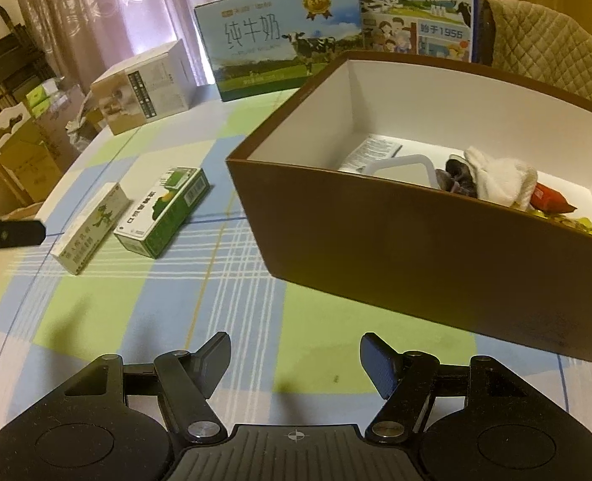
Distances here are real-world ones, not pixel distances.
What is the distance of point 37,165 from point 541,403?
144.4 cm

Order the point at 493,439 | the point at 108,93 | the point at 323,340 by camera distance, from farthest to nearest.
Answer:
1. the point at 108,93
2. the point at 323,340
3. the point at 493,439

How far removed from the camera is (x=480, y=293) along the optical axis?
0.168 metres

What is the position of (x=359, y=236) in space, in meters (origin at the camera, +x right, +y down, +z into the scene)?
(0.037, -0.002, 0.182)

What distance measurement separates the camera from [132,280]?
0.295 meters

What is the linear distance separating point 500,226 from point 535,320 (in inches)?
3.53

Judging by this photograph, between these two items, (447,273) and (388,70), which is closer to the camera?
(447,273)

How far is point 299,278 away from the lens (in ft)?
0.822

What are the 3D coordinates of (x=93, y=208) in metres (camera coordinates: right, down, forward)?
(-0.252, -0.045, 0.333)

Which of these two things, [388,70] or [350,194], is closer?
[350,194]

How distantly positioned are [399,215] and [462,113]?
0.818 feet

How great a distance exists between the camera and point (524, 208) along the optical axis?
0.228m

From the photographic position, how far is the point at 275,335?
23.1 cm

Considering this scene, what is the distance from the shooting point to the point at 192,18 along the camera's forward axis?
45.22 inches

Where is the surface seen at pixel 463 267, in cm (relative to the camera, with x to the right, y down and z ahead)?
(9.5, 1.4, 16.0)

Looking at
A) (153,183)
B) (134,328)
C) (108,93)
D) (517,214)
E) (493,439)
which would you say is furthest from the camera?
(108,93)

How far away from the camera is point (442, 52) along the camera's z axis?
43.9cm

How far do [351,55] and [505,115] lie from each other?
191 millimetres

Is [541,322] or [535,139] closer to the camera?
[541,322]

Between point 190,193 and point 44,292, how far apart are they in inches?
9.40

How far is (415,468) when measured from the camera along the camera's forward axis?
0.142ft

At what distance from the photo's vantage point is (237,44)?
1.534 feet

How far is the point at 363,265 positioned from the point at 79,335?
28.3 centimetres
